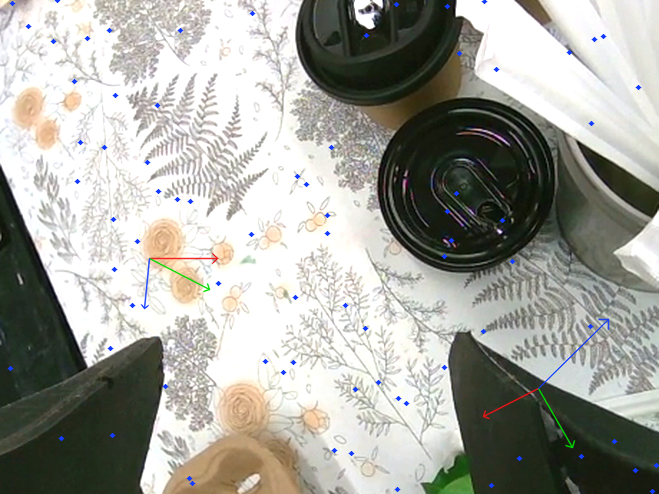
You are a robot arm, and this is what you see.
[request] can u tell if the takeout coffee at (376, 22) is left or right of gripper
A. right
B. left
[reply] A. right
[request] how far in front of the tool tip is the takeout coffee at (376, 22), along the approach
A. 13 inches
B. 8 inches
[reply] B. 8 inches
